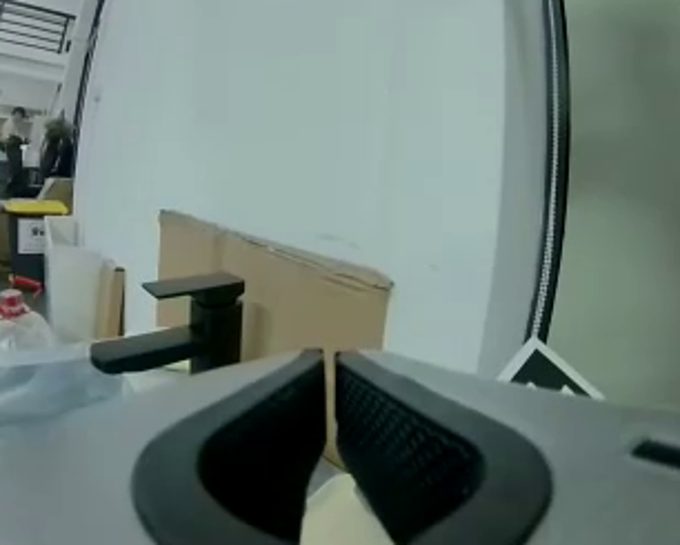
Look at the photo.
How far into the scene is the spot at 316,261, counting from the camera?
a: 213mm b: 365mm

b

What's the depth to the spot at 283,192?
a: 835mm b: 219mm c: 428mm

c

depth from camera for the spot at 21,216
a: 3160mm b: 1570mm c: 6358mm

b

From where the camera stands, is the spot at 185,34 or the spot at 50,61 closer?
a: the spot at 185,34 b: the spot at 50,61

a

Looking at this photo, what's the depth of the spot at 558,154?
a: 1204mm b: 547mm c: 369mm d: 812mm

c

